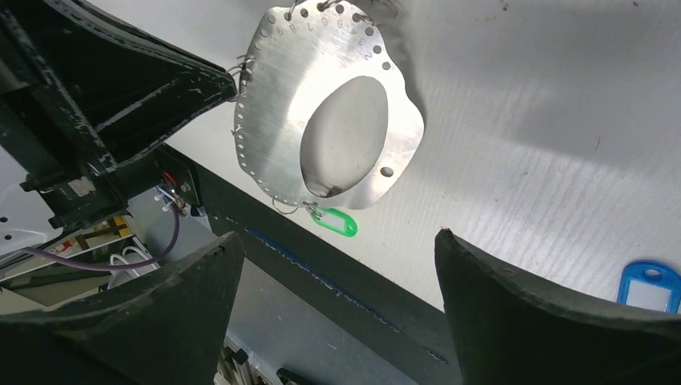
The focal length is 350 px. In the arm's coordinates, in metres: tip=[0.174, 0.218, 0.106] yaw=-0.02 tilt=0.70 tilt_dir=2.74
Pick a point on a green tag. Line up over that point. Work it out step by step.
Green tag: at (329, 218)
Going straight down, the gripper lands at: (432, 152)
Error right in the image ≈ -0.082 m
Error up in the image ≈ -0.093 m
Image right, in the arm's axes = (cos(yaw), sin(yaw)) = (cos(-0.02), sin(-0.02)) = (1.000, -0.020)
Image up, in the arm's axes = (-sin(yaw), cos(yaw)) = (0.020, 1.000)
Move = error right * image right + error up * image up = -0.082 * (1.000, -0.020) + (-0.093) * (0.020, 1.000) = (-0.084, -0.091) m
Goal = tip + move = (0.174, 0.218) + (-0.084, -0.091) = (0.090, 0.127) m
Distance to move = sqrt((-0.084)^2 + (-0.091)^2) = 0.124 m
Lined up before moving (within 0.02 m)? 0.124 >= 0.02, so no
